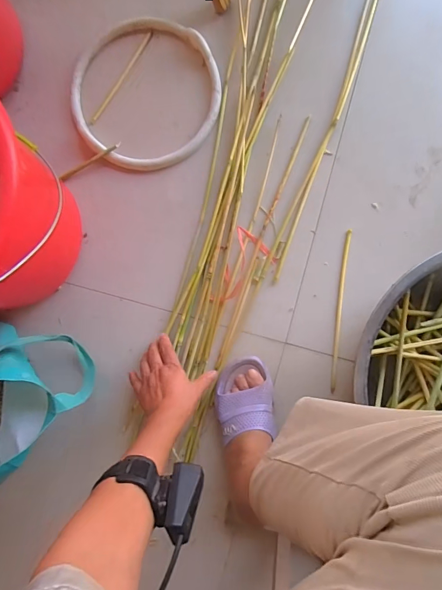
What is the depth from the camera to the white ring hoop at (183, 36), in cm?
64.3
